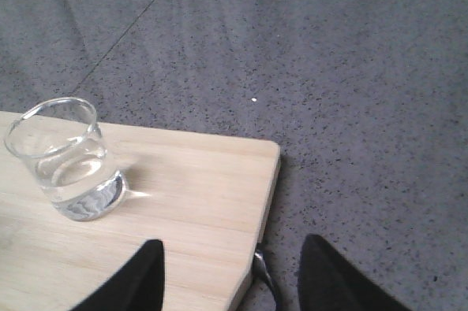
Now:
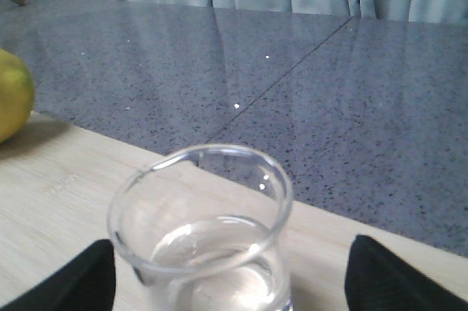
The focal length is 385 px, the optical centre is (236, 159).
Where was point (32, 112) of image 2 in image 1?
out of view
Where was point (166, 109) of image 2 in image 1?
[28, 79]
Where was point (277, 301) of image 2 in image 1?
[111, 172]
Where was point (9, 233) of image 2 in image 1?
out of view
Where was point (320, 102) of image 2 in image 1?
[149, 56]
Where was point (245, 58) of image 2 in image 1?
[88, 25]
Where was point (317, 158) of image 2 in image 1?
[146, 97]
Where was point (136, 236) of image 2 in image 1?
[22, 151]
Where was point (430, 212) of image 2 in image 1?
[210, 116]
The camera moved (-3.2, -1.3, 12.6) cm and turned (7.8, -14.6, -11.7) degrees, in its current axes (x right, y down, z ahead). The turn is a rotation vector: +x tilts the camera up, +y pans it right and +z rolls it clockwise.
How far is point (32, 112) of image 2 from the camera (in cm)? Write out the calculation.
Same point in image 1: out of view, so can't triangulate
Depth ≈ 28.7 cm
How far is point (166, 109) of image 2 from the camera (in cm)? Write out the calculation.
Same point in image 1: (28, 79)
Lens distortion: small
With the camera's turn undone = (28, 79) rotated by (-7.8, 14.6, 11.7) degrees = (157, 111)
Disparity in x = 157 − 166 = -9 px, too small to triangulate
Depth ≈ 31.1 cm
